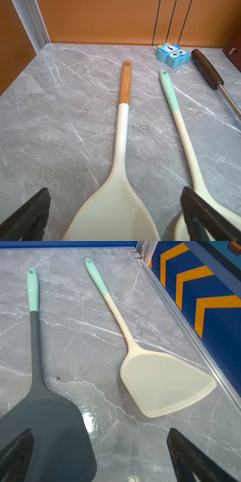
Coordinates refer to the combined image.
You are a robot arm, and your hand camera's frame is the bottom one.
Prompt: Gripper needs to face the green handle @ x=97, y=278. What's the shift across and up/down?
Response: 0.4 inches left and 4.0 inches up.

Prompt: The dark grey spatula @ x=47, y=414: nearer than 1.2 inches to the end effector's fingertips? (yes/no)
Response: no

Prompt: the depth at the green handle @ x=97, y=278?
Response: It's roughly 10.6 inches from the lens.

